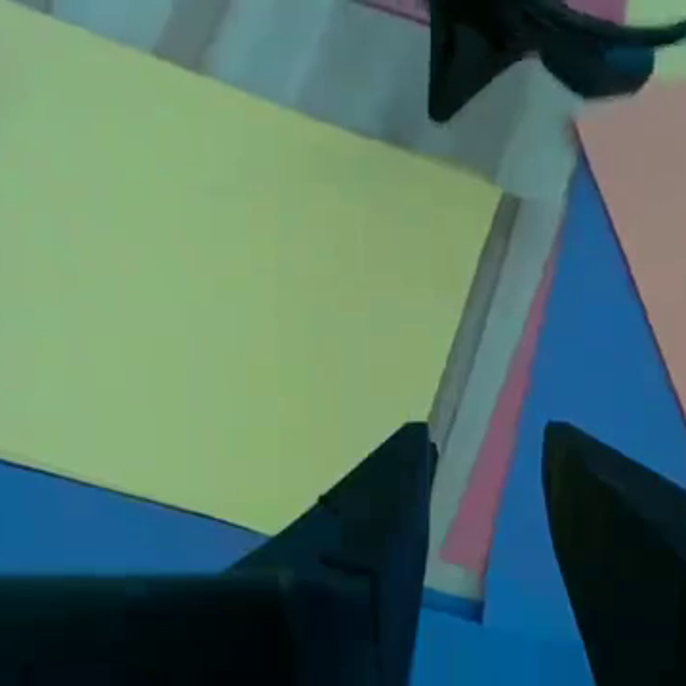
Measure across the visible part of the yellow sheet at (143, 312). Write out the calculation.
Real span ≈ 23.3 cm
Endpoints: (81, 479), (228, 90)
Span in the image = sqrt((228 - 81)^2 + (479 - 90)^2) = 416 px
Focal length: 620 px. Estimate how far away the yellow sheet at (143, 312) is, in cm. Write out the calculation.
Distance from the camera = focal length * real span / span in the image = 620 * 23.3 / 416 = 34.7 cm
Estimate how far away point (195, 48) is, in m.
0.368
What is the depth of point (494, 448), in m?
0.357
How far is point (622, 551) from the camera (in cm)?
7.3
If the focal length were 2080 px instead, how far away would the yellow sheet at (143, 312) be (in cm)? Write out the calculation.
Distance from the camera = focal length * real span / span in the image = 2080 * 23.3 / 416 = 116.5 cm
